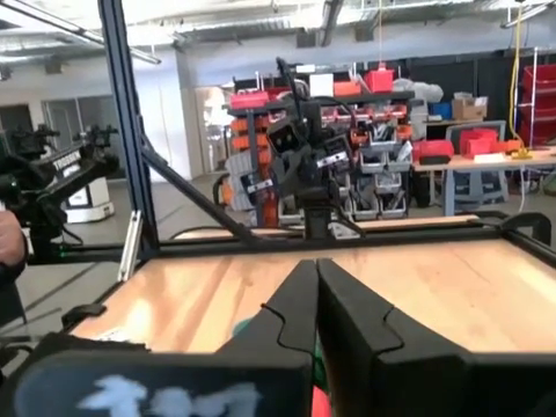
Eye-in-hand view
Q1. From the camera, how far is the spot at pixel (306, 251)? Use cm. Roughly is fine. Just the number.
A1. 75

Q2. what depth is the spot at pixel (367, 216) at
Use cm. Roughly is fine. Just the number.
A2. 225

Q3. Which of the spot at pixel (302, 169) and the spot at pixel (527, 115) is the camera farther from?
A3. spot at pixel (527, 115)

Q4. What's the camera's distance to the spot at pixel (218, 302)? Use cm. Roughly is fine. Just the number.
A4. 57

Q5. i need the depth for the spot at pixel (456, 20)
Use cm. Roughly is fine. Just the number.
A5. 445

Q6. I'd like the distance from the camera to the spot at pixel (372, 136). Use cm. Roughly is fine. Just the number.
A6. 220

